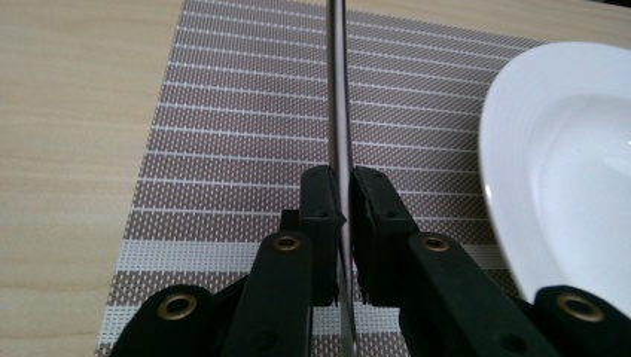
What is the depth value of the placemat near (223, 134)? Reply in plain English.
The camera is separated from the placemat near (223, 134) by 5.8 inches.
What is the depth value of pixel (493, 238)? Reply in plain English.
The camera is separated from pixel (493, 238) by 5.8 inches.
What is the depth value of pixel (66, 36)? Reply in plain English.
The camera is separated from pixel (66, 36) by 6.0 inches.
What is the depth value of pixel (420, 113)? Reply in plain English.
The camera is separated from pixel (420, 113) by 6.9 inches.
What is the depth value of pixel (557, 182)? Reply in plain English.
The camera is separated from pixel (557, 182) by 6.4 inches.
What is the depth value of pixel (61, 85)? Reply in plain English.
The camera is separated from pixel (61, 85) by 5.6 inches.
